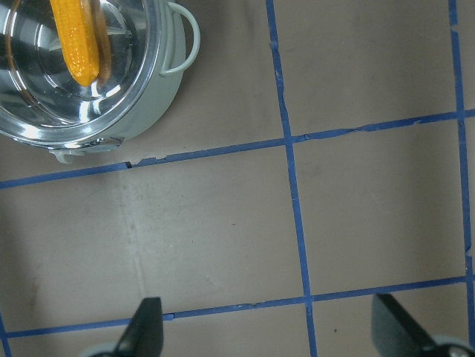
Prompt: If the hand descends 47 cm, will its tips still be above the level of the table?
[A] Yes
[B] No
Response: B

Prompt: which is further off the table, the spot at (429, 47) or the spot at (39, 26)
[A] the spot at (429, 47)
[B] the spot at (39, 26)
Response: B

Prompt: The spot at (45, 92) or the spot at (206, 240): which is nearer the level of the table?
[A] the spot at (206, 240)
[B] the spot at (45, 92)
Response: A

